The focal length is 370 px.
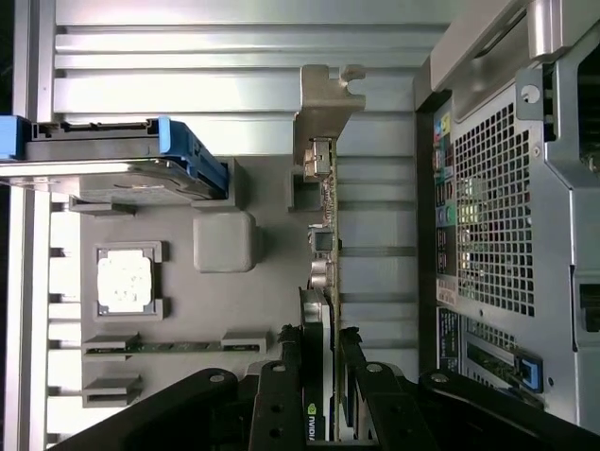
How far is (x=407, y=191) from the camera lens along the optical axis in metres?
0.327

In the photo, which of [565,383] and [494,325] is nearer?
[565,383]

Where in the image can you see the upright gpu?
(320, 201)

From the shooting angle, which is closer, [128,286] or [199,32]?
[128,286]

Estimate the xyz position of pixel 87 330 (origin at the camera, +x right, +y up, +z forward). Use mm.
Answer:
(-183, -90, 316)

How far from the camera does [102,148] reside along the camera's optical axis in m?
0.171

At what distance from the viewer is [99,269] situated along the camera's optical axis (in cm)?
30.4

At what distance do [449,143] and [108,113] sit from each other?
0.293m

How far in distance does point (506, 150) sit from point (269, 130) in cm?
19.4

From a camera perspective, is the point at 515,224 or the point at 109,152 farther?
the point at 515,224

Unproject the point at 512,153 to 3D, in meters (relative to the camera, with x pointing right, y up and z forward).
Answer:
(0.115, 0.039, 0.200)

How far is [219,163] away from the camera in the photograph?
0.854ft

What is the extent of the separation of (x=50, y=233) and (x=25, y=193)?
0.139ft

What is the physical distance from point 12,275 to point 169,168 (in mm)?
245

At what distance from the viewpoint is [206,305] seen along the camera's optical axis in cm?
31.9

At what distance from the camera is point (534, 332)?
7.01 inches

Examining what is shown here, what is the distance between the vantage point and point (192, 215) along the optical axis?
12.70 inches

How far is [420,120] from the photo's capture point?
1.025ft
